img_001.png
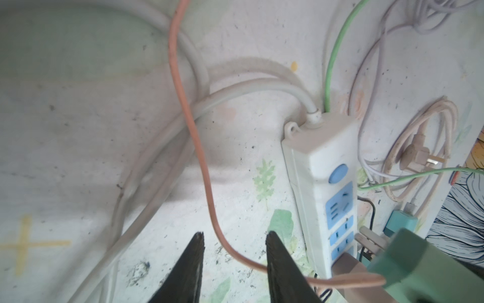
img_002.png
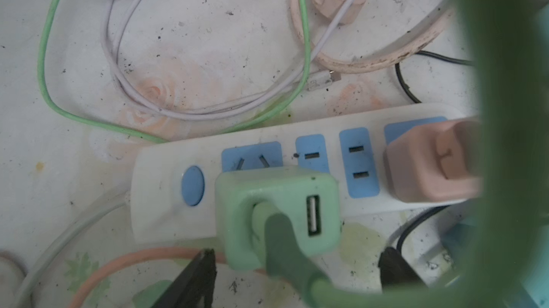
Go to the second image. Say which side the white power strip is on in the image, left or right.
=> Left.
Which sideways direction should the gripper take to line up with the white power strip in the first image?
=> Right.
